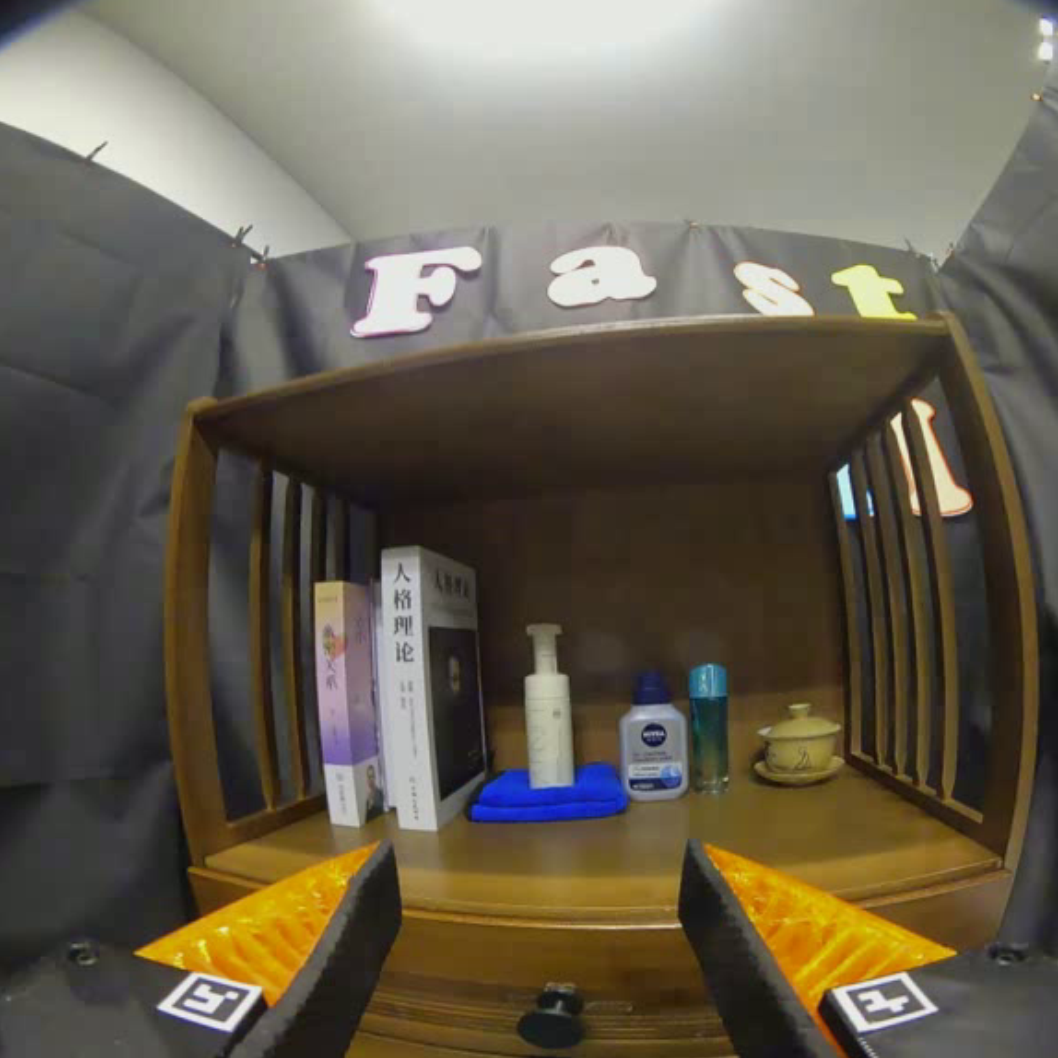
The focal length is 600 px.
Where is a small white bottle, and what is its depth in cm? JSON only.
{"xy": [546, 686], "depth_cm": 55.2}
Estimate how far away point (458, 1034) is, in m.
0.30
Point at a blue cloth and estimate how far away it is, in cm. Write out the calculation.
Pixel: (513, 802)
Edge pixels: (477, 800), (622, 787)
Span in pixels = √((622 − 477)² + (800 − 787)²) = 146 px
True span ≈ 12.3 cm
Distance = focal length × true span ÷ span in pixels = 600 × 12.3 ÷ 146 = 50.5 cm
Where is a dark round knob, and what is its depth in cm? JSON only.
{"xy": [553, 1023], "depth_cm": 25.5}
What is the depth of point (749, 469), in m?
0.60
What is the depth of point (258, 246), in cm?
128.8
